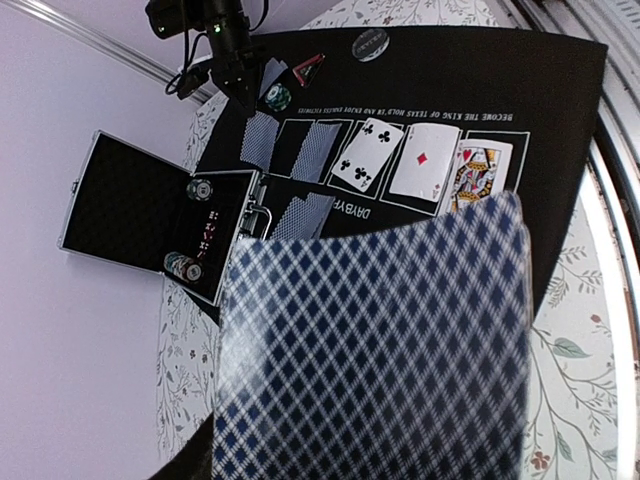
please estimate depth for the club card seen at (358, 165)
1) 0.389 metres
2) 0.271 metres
1)
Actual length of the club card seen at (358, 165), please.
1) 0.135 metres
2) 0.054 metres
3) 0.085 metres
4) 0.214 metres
3)
